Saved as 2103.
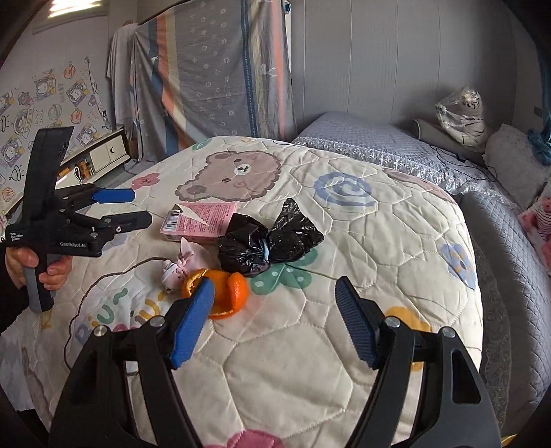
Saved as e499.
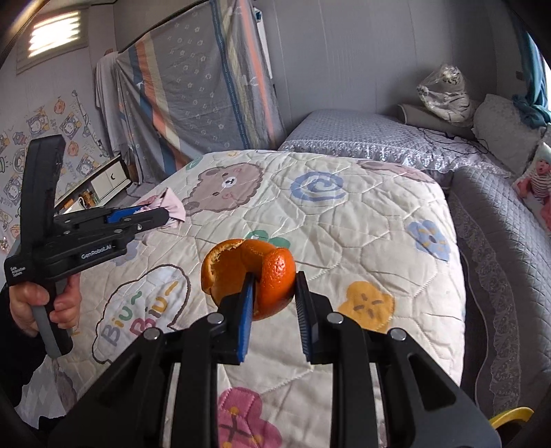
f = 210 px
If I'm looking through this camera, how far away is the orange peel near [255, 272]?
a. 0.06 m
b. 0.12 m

b

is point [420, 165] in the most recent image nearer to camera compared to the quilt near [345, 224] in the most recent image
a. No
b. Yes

a

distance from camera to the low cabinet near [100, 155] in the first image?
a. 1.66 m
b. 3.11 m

a

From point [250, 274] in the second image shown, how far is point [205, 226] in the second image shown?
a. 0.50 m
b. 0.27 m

b

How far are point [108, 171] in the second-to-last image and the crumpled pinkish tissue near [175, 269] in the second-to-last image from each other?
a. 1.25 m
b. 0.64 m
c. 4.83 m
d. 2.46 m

d

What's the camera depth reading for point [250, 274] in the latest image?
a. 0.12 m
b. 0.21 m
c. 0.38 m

a

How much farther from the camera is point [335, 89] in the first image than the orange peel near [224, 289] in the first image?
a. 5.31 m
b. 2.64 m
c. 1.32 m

c

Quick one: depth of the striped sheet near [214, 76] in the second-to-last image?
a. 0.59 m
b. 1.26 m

b

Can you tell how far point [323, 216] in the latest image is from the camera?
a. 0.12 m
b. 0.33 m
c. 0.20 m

b

